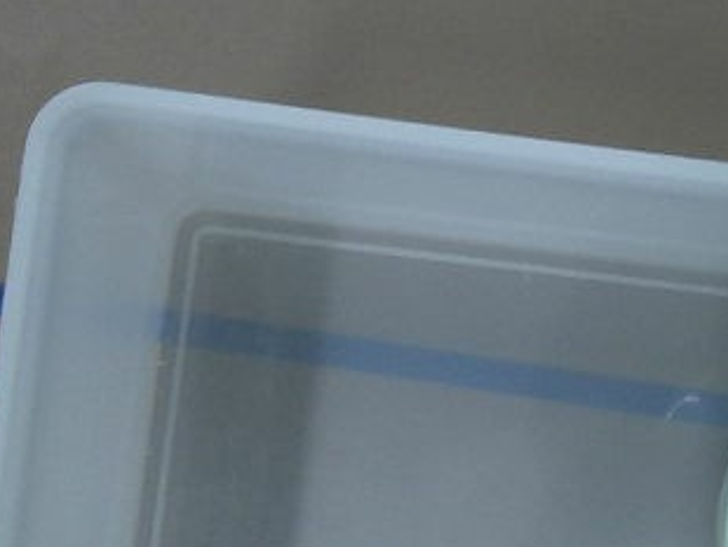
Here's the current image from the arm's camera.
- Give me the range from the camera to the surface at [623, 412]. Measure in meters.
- Around 0.315 meters.
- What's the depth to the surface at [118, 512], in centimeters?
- 31.2 centimeters from the camera.
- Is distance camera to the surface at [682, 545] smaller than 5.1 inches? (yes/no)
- No.
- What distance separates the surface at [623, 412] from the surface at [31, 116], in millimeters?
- It's about 193 millimeters.
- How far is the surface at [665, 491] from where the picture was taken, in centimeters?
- Maybe 31.2 centimeters.
